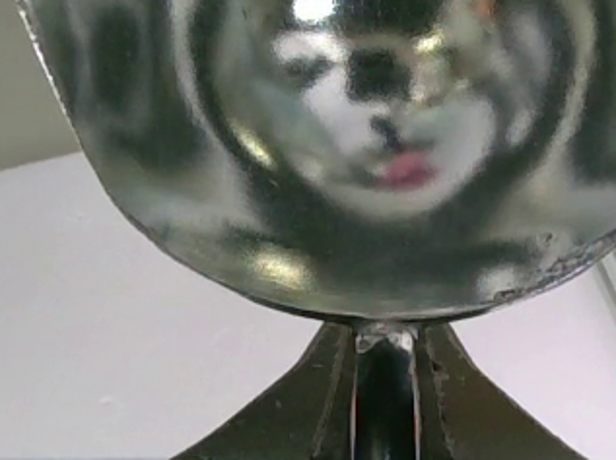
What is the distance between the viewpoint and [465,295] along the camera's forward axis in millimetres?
88

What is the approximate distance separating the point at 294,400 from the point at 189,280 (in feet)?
1.685

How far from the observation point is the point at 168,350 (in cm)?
58.3

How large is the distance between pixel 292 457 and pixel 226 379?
52.6 cm

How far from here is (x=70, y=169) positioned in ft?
1.936

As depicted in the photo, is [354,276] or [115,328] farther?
[115,328]

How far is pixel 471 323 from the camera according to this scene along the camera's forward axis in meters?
0.686

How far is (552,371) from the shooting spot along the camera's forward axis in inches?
27.72

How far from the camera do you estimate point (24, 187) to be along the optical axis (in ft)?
1.889

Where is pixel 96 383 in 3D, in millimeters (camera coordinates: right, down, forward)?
(-146, 107, 560)

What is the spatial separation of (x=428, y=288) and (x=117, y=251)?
1.713 ft

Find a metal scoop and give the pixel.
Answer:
(372,28)

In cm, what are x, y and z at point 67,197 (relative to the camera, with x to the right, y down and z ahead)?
(-17.4, -2.5, 58.5)

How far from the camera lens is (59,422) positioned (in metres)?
0.546

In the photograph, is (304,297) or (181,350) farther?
(181,350)

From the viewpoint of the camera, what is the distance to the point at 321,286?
0.091 meters
